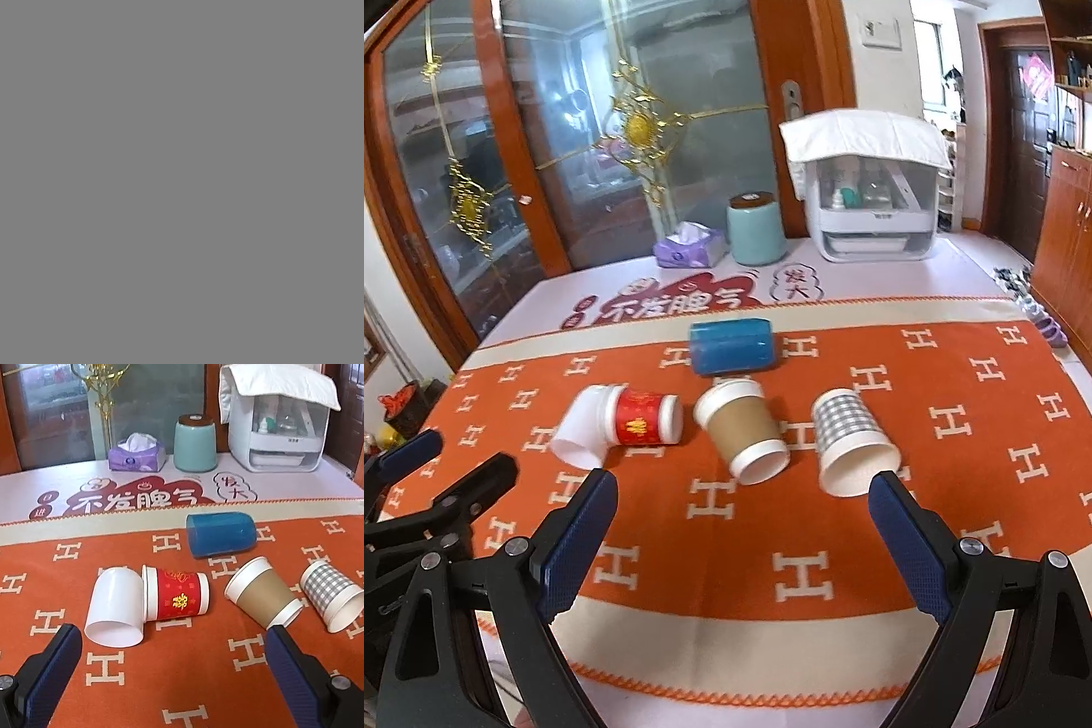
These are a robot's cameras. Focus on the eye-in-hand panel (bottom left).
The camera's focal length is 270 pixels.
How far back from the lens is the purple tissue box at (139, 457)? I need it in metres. 0.658 m
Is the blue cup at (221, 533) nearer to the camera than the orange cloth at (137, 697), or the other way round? the orange cloth
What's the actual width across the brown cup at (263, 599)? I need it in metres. 0.060 m
